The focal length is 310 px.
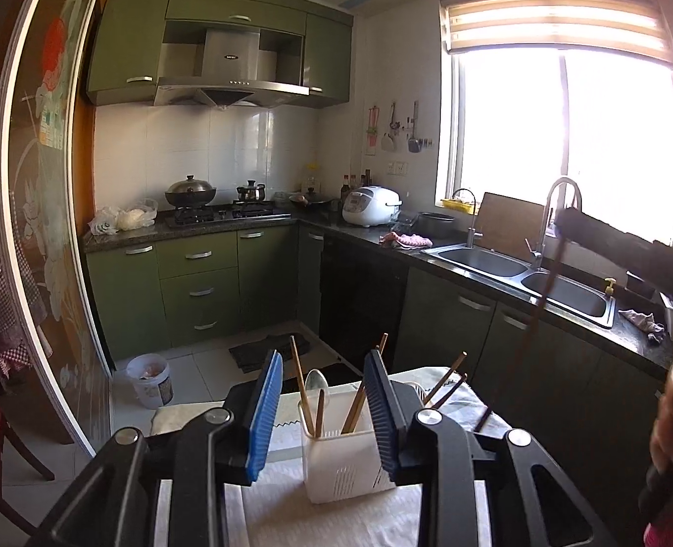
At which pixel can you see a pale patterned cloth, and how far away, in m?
(325,545), 0.252 m

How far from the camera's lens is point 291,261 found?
190.4 cm

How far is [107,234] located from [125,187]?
0.445 metres

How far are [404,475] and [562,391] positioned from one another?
97.8cm

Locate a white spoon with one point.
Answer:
(316, 383)

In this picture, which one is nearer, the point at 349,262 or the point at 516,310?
the point at 516,310

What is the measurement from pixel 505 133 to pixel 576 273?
2.652 feet

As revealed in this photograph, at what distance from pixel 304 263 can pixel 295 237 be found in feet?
0.546

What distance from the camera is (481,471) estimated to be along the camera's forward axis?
6.2 centimetres

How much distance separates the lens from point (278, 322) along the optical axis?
201.1 centimetres

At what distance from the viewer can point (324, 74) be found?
70.12 inches

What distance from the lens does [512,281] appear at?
3.092ft

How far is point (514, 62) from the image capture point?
114.8 centimetres

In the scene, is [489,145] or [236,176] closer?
[489,145]

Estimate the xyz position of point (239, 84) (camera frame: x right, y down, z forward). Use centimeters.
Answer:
(-54.4, -109.7, 145.2)

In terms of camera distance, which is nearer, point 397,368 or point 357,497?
point 357,497

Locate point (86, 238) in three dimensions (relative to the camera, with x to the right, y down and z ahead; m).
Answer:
(-1.282, -0.198, 1.172)

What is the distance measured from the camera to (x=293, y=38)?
1.625 metres

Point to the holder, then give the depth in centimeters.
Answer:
(345, 461), 27.8 centimeters

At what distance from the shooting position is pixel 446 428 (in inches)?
2.73
